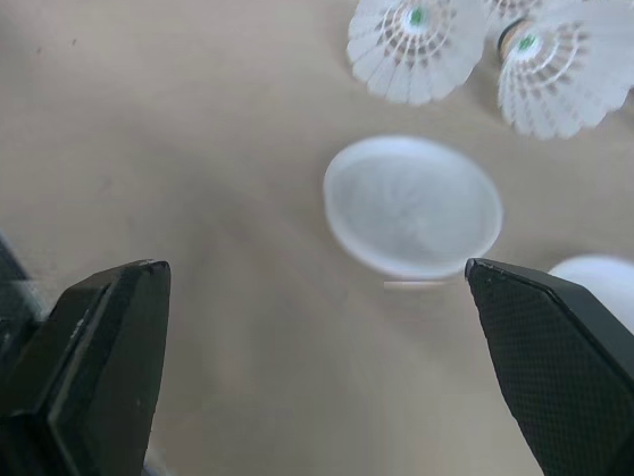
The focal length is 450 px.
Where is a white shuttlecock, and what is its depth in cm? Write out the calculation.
Pixel: (417, 31)
Edges: (349, 31), (484, 39)
Span in pixels = √((484 − 349)² + (39 − 31)²) = 135 px
Real span ≈ 6.8 cm
Depth = focal length × real span / span in pixels = 450 × 6.8 / 135 = 22.7 cm
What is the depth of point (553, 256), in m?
0.156
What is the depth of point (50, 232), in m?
0.151
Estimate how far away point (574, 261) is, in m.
0.150
